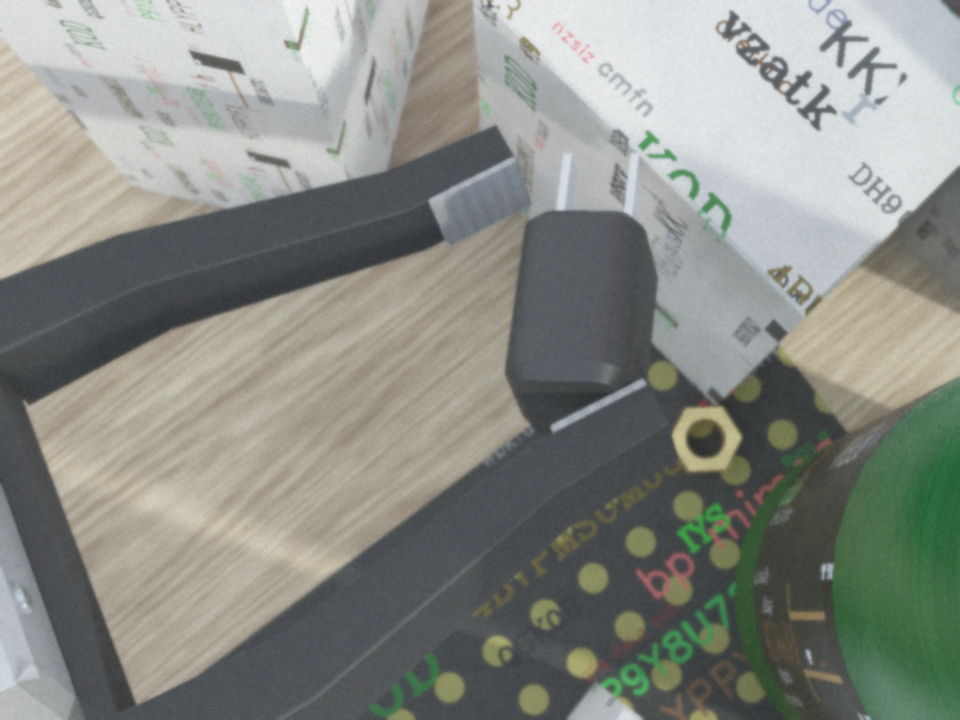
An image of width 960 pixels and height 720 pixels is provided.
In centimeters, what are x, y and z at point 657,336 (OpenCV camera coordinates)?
(4.5, -0.6, 50.5)

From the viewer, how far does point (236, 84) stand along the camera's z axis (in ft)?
1.255

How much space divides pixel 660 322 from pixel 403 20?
0.321 feet

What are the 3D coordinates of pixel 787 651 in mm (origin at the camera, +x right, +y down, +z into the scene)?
(67, 63, 426)

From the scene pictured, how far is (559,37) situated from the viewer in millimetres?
368

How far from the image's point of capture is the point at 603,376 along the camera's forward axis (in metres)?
0.335

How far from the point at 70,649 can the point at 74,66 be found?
12.6 centimetres

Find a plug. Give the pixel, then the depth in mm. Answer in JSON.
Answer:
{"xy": [581, 305], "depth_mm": 340}

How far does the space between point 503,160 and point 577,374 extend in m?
0.051

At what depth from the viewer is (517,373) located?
0.339 meters

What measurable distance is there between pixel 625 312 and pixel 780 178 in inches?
1.83

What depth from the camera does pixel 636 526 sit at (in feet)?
1.684

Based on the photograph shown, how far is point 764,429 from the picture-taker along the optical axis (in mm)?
516

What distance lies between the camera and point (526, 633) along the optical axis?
510 millimetres

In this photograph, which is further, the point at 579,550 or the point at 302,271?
the point at 579,550

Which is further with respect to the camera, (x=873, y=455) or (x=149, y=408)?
(x=149, y=408)

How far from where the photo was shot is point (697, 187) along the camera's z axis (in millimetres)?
364

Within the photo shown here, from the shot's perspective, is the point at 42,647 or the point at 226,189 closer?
the point at 42,647
